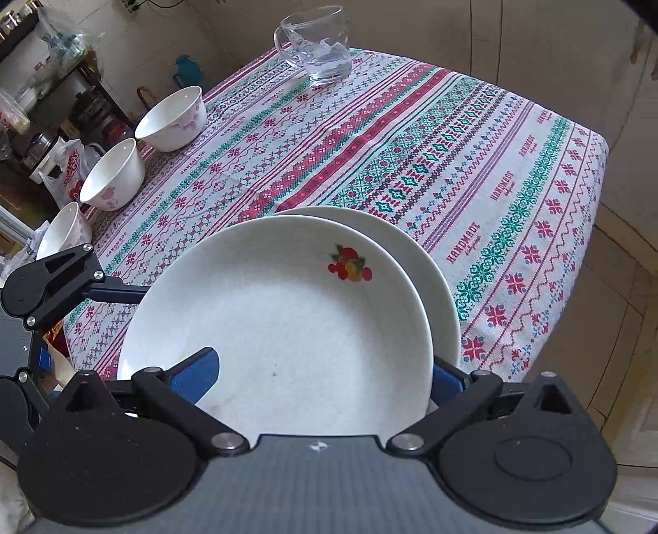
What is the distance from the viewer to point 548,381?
0.237 feet

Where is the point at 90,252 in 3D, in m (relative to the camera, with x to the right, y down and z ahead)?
(-0.168, -0.022, 0.180)

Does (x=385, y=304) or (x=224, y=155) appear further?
(x=224, y=155)

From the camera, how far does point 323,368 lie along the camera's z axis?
156mm

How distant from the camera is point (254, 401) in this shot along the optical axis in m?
0.157

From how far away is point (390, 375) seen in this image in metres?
0.133

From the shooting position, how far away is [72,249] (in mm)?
173

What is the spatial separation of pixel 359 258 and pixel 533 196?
0.587 feet

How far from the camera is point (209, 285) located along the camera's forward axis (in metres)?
0.180

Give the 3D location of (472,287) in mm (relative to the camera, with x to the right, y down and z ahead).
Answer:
(104, 4, 190)

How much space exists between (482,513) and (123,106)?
1.987 meters

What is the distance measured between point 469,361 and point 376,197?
147 millimetres

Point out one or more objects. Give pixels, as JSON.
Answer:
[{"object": "glass mug", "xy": [317, 43]}]

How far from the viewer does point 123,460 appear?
4.3cm

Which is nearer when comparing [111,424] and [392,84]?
[111,424]

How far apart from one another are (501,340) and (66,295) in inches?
11.37

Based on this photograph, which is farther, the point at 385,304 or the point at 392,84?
the point at 392,84

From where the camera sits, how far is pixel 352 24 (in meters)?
0.774
